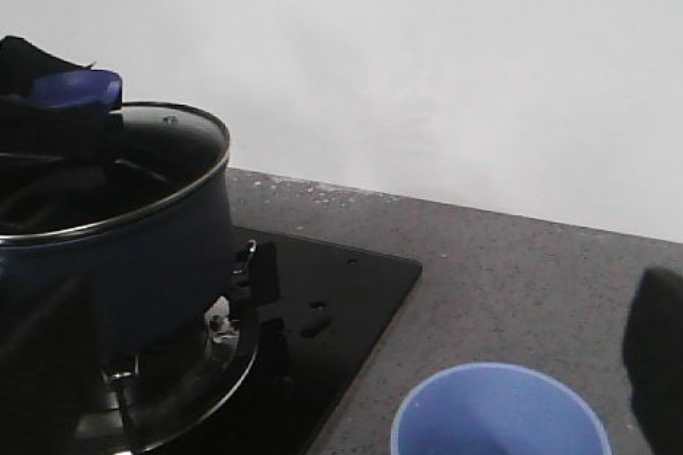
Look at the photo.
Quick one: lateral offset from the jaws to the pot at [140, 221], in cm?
Maybe 11.6 centimetres left.
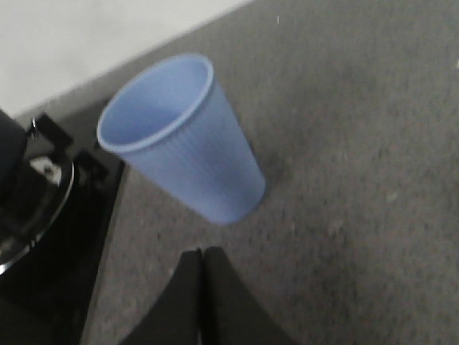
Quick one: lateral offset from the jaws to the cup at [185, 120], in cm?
Maybe 1.2 centimetres left.
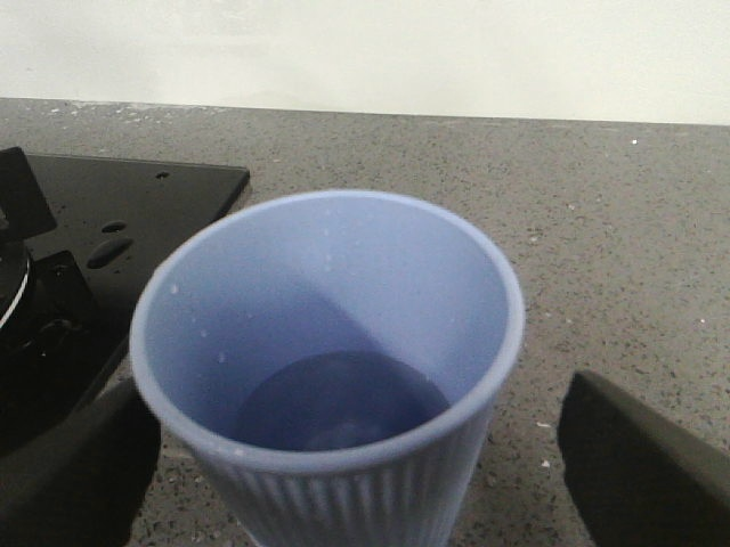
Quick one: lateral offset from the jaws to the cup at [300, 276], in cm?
Maybe 1.7 centimetres left.
